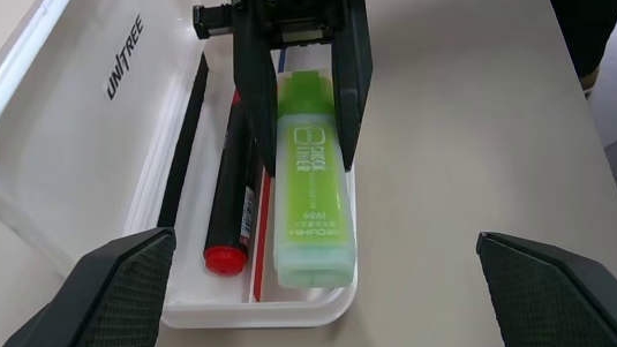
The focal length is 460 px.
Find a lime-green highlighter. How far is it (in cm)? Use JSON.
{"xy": [314, 225], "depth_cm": 14.2}
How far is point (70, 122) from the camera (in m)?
0.155
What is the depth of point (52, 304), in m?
0.067
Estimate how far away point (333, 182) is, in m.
0.153
